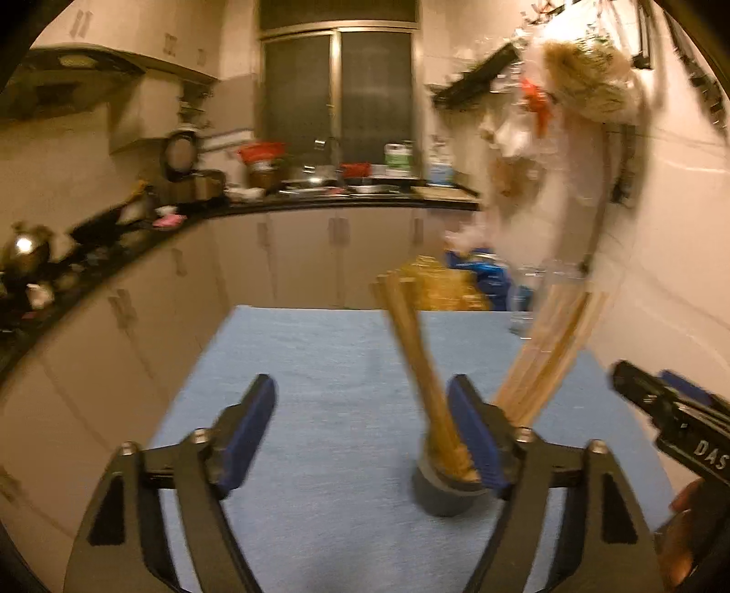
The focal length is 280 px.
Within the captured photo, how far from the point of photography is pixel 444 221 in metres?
1.313

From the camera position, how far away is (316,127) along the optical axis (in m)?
1.614

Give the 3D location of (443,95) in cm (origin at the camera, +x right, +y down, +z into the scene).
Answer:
(45.4, -118.2, 122.0)

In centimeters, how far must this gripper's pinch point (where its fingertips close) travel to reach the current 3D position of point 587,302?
17.3

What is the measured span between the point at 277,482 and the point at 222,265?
4.793 ft

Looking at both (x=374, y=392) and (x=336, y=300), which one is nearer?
(x=374, y=392)

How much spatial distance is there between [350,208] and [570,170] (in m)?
1.013

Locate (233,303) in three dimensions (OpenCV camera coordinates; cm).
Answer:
(-78.5, -0.7, 158.0)

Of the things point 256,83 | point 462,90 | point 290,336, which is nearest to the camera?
point 290,336

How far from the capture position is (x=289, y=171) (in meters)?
1.721

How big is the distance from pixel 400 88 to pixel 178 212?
161.5cm

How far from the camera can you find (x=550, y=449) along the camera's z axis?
0.209ft

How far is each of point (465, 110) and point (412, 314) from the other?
1.594m

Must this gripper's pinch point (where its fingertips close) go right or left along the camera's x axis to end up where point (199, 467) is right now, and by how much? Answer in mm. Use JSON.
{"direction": "left", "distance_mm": 43}

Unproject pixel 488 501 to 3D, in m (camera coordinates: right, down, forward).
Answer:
(0.130, 0.204, 0.216)

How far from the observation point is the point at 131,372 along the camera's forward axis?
750mm

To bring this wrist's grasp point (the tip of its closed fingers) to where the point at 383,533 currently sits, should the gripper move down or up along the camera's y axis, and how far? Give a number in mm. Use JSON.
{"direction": "down", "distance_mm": 179}

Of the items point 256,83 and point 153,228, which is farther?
point 256,83

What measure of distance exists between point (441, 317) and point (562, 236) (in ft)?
1.640

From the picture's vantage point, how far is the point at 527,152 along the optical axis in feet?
2.203

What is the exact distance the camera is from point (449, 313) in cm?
53.1

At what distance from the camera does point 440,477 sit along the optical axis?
0.178 metres

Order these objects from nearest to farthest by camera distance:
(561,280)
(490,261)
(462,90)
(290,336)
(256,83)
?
(561,280), (290,336), (490,261), (462,90), (256,83)

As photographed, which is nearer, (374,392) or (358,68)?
(374,392)

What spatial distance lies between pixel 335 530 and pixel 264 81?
7.326 ft

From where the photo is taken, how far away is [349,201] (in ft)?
4.236

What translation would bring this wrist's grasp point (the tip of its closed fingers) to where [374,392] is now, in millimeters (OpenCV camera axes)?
(15, 82, 230)
